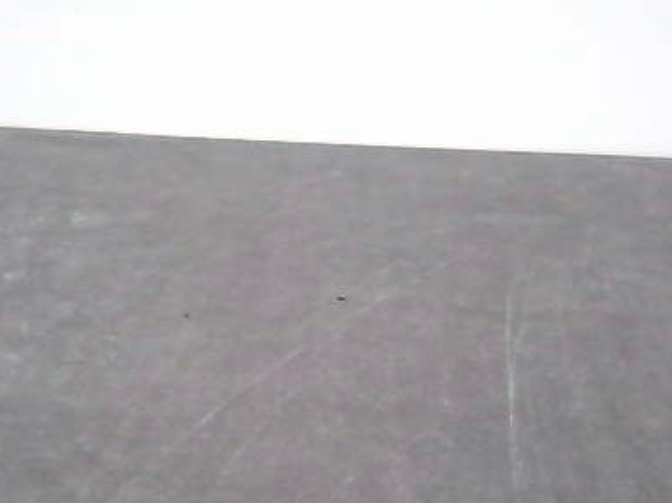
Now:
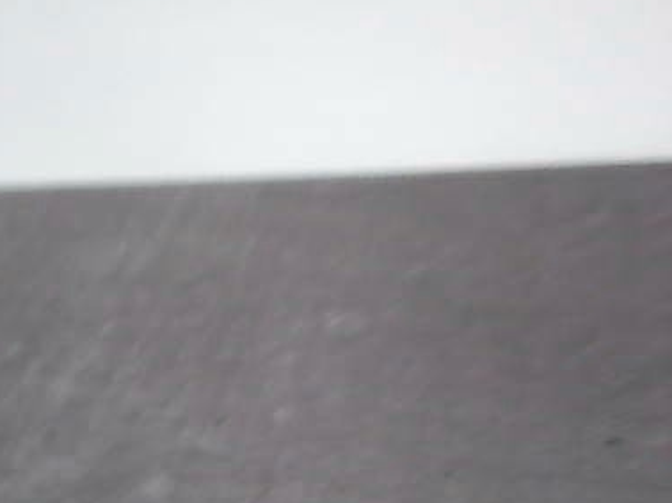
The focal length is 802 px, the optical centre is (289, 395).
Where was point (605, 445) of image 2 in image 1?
[335, 299]
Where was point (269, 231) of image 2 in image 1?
[16, 161]
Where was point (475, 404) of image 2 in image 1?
[216, 273]
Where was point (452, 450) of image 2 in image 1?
[190, 301]
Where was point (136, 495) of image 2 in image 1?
out of view
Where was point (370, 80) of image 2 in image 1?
[128, 36]
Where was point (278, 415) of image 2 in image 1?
[6, 275]
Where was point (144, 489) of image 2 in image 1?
out of view
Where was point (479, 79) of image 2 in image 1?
[229, 47]
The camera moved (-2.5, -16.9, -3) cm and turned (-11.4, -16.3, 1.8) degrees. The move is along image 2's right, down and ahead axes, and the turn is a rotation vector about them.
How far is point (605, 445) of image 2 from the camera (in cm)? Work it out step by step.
Match in image 1: (335, 299)
Lens distortion: small
Corrected for the turn = (335, 299) rotated by (11.4, 16.3, -1.8) degrees = (577, 113)
Shift in y = 113 - 445 = -332 px
Pixels from centre = 113 - 395 = -282 px
Depth = (focal length * move down - pixels from centre * move ahead) / shift = (802 * (-16.9) - (-282) * (-3)) / (-332) = (-13553.8 - 846) / (-332) = -14399.8 / (-332) = 43.4 cm
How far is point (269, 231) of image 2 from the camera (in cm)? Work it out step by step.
Match in image 1: (16, 161)
Lens distortion: small
Corrected for the turn = (16, 161) rotated by (11.4, 16.3, -1.8) degrees = (233, -1)
Shift in y = -1 - 231 = -232 px
Pixels from centre = -1 - 395 = -396 px
Depth = (focal length * move down - pixels from centre * move ahead) / shift = (802 * (-16.9) - (-396) * (-3)) / (-232) = (-13553.8 - 1188) / (-232) = -14741.8 / (-232) = 63.5 cm
